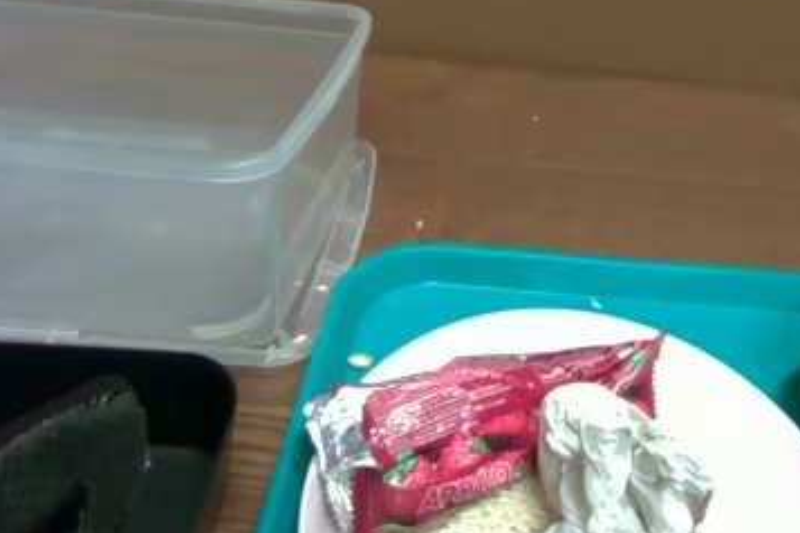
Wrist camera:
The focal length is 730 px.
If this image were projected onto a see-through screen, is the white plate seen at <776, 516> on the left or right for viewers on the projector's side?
right

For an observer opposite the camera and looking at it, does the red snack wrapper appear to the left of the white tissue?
no

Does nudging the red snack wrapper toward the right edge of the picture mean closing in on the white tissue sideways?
yes

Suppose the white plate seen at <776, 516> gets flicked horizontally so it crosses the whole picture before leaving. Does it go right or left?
left

